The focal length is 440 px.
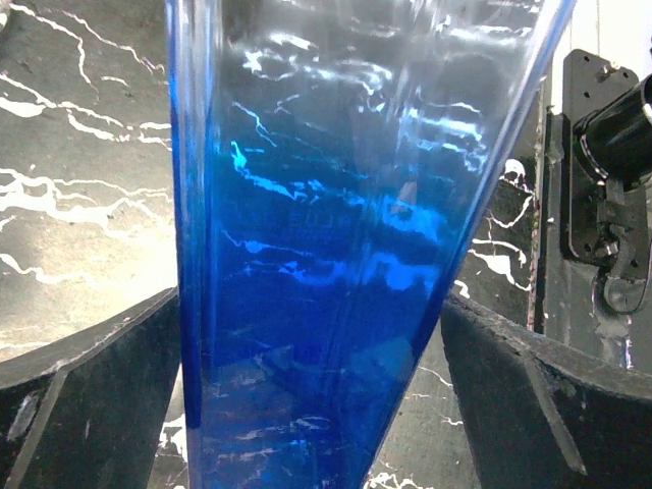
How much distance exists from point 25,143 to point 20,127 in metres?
0.01

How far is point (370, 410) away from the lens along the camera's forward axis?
0.12m

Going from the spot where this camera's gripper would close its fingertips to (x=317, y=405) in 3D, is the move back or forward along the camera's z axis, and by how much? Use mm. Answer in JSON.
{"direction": "back", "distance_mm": 33}

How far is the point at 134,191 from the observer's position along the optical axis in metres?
0.25

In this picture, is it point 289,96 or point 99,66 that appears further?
point 99,66

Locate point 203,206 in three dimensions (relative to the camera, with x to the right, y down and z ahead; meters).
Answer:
(-0.023, -0.007, 0.083)

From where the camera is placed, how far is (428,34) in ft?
0.23

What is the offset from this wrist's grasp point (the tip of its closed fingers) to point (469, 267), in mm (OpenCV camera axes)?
(100, -4, 144)

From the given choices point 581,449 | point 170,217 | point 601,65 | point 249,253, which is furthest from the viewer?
point 601,65

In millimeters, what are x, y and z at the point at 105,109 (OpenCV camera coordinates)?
(-134, -82, 264)

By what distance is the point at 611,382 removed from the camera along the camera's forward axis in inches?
2.96

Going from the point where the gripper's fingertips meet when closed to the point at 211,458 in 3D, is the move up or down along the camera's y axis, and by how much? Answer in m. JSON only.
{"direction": "down", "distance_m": 0.044}

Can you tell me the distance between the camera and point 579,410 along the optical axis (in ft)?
0.23

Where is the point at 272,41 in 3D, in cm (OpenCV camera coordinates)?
(-0.8, -3.2, 6.9)

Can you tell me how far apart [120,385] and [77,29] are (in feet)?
0.89

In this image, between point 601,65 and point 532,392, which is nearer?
point 532,392

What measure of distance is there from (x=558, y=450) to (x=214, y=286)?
0.233ft

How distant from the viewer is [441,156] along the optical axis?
0.08 metres

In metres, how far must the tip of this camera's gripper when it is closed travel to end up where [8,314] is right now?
0.17

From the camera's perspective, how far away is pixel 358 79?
74 mm

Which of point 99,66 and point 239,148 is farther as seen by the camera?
point 99,66

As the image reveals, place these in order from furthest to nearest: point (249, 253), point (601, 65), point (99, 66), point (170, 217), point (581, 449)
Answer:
point (601, 65)
point (99, 66)
point (170, 217)
point (249, 253)
point (581, 449)

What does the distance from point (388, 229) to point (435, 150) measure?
0.059ft

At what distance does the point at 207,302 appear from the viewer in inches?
3.76

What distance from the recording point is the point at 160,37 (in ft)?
0.95

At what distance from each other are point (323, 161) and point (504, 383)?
0.205 ft

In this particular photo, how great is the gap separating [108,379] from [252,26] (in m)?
0.07
